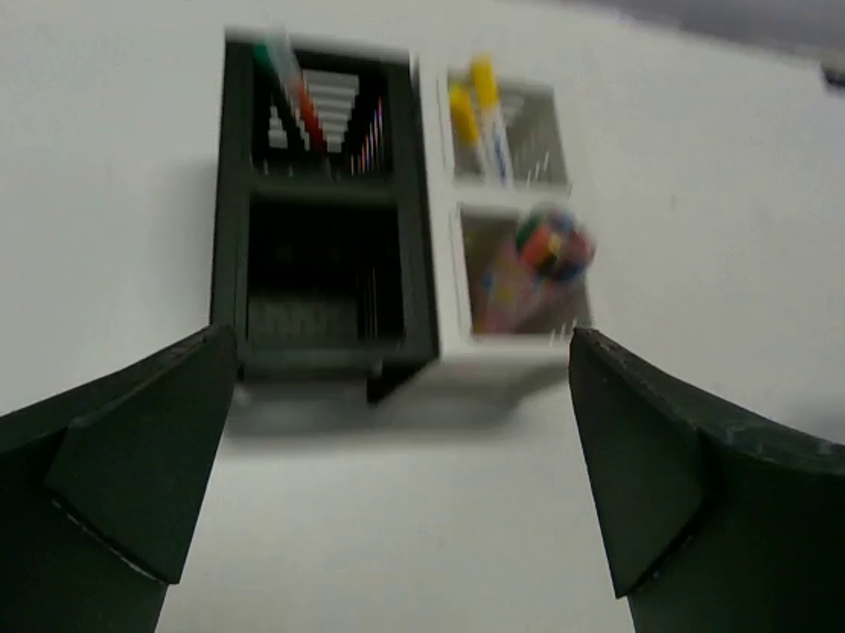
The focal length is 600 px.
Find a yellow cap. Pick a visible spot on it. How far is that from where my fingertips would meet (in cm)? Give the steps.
Where the fingertips would meet: pixel (399, 341), depth ≈ 14.9 cm
Yellow cap: pixel (481, 70), depth ≈ 36.1 cm
Forward = object depth - fingertip depth = 36.1 - 14.9 = 21.2 cm
Right of the fingertips ≈ 4.2 cm
Down from the fingertips ≈ -14.0 cm
Distance = sqrt(forward^2 + right^2 + down^2) = sqrt(21.2^2 + 4.2^2 + (-14.0)^2) = 25.8 cm
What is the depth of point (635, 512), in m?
0.102
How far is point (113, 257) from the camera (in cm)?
39.4
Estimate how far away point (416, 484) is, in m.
0.397
